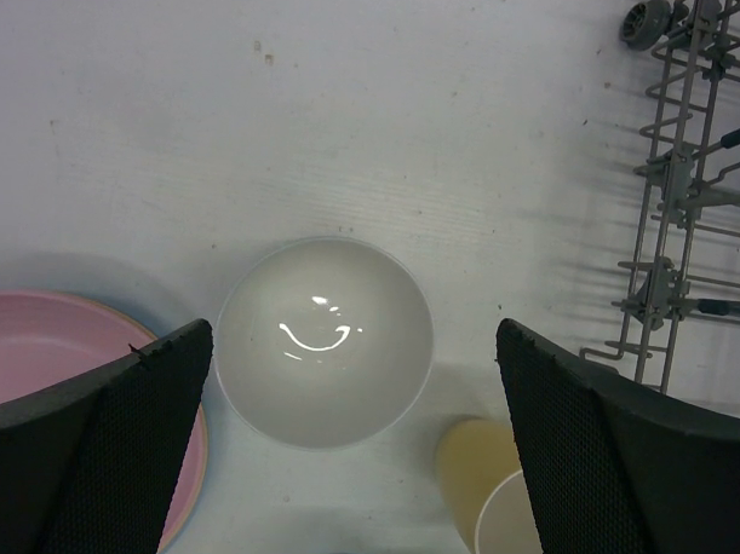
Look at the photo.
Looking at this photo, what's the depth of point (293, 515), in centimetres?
It's about 34 centimetres away.
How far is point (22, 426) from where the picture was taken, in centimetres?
Its depth is about 7 centimetres.
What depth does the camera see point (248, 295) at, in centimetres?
Around 31 centimetres.
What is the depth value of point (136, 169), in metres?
Somewhere near 0.31 metres.
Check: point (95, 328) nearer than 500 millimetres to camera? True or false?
True
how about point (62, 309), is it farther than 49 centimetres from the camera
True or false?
False
